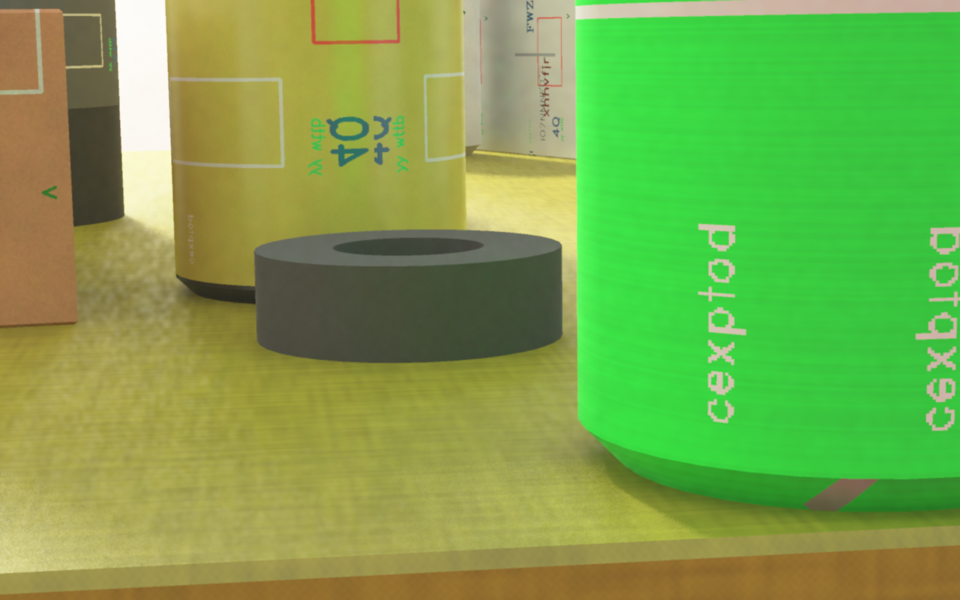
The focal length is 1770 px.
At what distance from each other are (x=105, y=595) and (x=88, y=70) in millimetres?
418

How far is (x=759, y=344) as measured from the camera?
22.9cm

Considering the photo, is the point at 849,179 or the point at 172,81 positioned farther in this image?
the point at 172,81

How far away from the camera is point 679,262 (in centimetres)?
23.4

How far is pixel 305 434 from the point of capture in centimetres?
28.5

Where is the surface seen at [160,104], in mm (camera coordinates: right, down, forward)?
(-540, -330, 2999)

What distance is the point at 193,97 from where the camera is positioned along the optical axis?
422 mm

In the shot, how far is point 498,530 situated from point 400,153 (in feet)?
0.66

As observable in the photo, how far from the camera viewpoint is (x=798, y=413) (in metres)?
0.23

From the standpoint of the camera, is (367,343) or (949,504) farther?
(367,343)

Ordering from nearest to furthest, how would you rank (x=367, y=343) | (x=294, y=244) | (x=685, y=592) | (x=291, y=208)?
1. (x=685, y=592)
2. (x=367, y=343)
3. (x=294, y=244)
4. (x=291, y=208)

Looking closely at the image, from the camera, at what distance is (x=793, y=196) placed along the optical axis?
8.83 inches

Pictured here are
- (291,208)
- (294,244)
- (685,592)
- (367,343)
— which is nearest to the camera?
(685,592)

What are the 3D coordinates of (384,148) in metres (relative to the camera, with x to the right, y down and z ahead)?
(-0.022, -0.035, 0.416)

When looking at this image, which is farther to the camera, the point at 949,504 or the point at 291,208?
the point at 291,208

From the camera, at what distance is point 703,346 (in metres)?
0.23

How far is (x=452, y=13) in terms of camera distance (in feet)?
1.41

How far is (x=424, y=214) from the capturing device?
426 mm

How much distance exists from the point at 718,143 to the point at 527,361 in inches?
4.83

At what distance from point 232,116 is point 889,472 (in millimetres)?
227

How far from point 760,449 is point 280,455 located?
78mm

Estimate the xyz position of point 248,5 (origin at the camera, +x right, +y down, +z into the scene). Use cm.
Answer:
(-5.3, -6.8, 40.8)

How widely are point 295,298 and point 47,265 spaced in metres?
0.07
